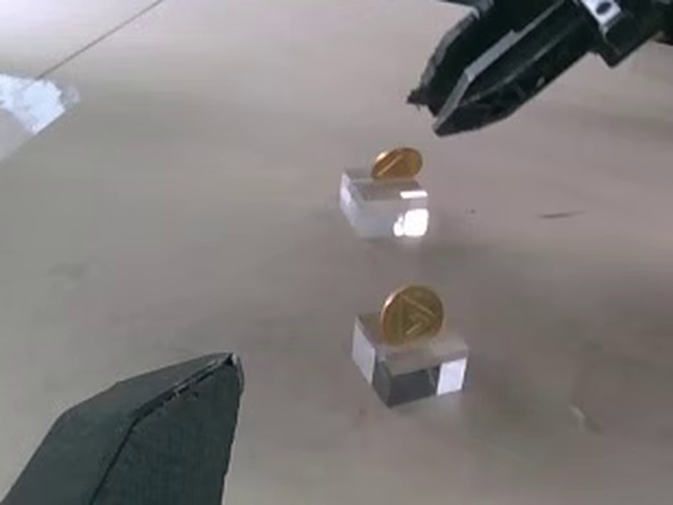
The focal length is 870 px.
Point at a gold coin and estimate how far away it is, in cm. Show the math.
Pixel: (412, 314)
Opposite edges: (379, 321), (443, 307)
Span in pixels = √((443 - 379)² + (321 - 307)²) = 66 px
Physical span ≈ 2.2 cm
Depth = focal length × physical span / span in pixels = 870 × 2.2 / 66 = 29.0 cm
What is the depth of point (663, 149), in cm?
46.9
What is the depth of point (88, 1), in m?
0.527
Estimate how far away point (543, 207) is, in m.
0.393
